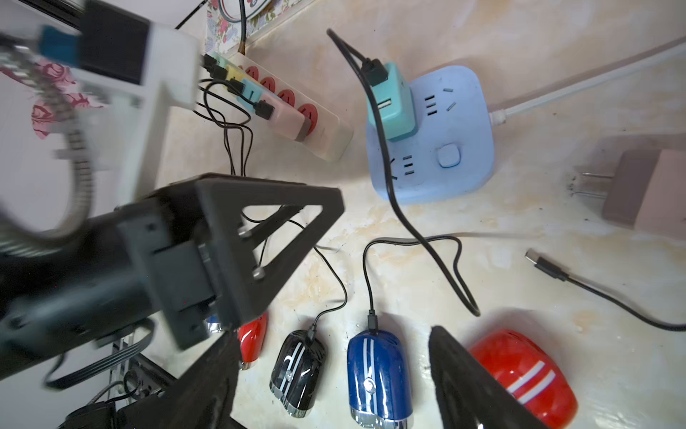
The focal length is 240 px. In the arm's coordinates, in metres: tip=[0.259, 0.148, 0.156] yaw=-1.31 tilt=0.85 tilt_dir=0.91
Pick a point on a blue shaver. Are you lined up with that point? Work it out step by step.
Blue shaver: at (378, 375)
Where the gripper would land, going straight down: (428, 293)
Gap right in the image: about -0.037 m
Gap up in the image: about -0.062 m
Image right, in the arm's axes = (cos(yaw), sin(yaw)) = (cos(-1.31), sin(-1.31)) = (0.258, -0.966)
Image up, in the arm's axes = (-sin(yaw), cos(yaw)) = (0.966, 0.258)
Move = gap right * image right + gap up * image up = -0.037 * (0.258, -0.966) + (-0.062) * (0.966, 0.258) = (-0.069, 0.020) m
Target = tip + move = (0.259, 0.148) + (-0.069, 0.020) = (0.190, 0.168) m
Length of the move = sqrt((-0.069)^2 + 0.020^2) = 0.072 m
Lined up (within 0.02 m)? 0.072 >= 0.02, so no
